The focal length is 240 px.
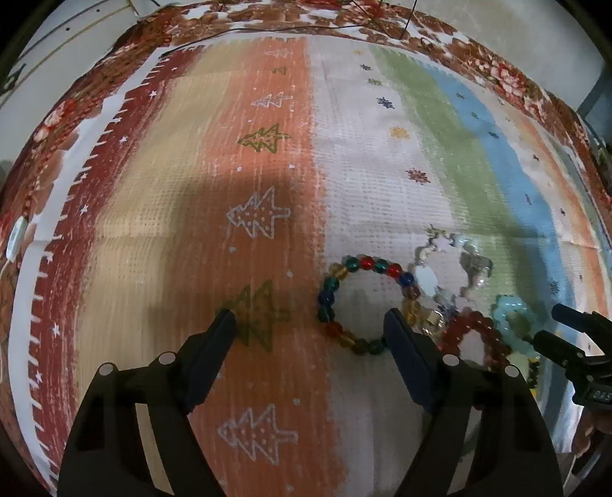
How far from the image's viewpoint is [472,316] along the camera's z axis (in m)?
0.138

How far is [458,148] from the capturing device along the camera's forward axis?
21.6 cm

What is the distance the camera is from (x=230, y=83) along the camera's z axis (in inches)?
8.46

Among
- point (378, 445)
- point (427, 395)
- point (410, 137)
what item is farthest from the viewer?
point (410, 137)

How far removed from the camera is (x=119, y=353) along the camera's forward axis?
0.102 m

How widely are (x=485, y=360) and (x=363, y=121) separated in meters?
0.240

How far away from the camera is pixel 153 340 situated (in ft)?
0.363

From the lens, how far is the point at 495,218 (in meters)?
0.182

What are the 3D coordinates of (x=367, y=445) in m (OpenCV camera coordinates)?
(0.033, 0.112, 0.099)

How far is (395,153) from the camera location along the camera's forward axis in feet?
0.630

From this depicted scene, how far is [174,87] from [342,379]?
356 mm

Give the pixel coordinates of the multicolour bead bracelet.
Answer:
(330, 284)

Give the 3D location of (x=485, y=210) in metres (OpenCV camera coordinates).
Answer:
(0.176, -0.043, 0.184)

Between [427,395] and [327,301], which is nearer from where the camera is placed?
[427,395]

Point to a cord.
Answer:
[17, 237]

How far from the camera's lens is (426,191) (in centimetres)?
17.9

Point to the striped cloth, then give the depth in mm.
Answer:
(268, 191), 159 mm

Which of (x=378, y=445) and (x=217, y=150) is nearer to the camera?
(x=378, y=445)

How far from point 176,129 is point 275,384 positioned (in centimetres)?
23.2

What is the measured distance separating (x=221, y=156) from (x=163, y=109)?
0.131 metres
